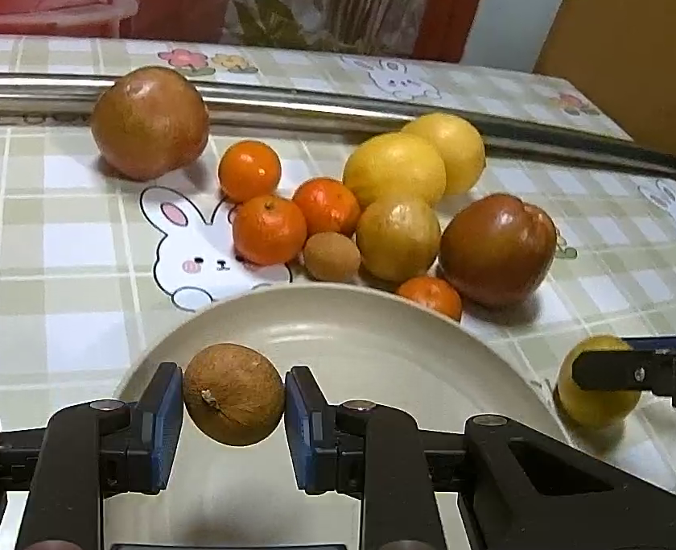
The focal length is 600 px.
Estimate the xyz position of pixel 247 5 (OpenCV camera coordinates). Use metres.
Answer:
(-0.104, -0.335, 0.691)

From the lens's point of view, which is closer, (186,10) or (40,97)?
(40,97)

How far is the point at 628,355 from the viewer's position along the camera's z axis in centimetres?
24.9

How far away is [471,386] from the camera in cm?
27.6

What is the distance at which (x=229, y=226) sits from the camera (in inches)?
12.84

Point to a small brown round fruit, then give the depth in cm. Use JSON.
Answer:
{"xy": [233, 394], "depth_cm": 14.7}

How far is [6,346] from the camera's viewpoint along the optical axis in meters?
0.226

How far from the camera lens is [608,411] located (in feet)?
0.907

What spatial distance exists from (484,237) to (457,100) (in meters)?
0.287

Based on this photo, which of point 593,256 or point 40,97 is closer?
point 40,97

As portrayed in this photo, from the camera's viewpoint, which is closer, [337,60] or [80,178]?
[80,178]

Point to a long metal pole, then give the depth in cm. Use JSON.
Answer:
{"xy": [322, 100], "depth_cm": 41.2}

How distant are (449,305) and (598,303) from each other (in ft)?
0.492

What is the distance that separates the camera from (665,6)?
2.035 feet

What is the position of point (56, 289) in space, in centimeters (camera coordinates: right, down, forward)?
(-12.9, 0.8, 25.7)

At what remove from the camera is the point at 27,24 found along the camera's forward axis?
57.2 cm

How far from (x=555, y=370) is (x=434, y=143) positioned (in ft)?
0.525

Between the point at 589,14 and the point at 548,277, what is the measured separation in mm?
494

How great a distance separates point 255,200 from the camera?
0.995 feet

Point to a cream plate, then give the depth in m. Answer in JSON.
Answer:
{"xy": [362, 337], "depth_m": 0.279}
